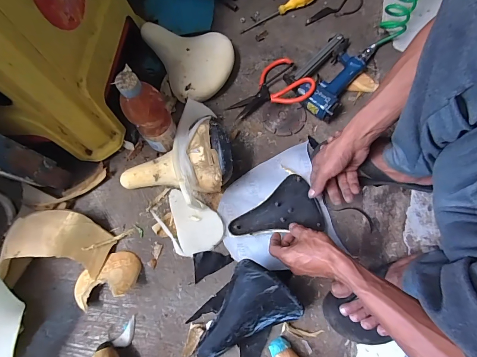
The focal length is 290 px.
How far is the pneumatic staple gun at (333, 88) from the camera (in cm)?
66.6
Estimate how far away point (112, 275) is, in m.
0.510
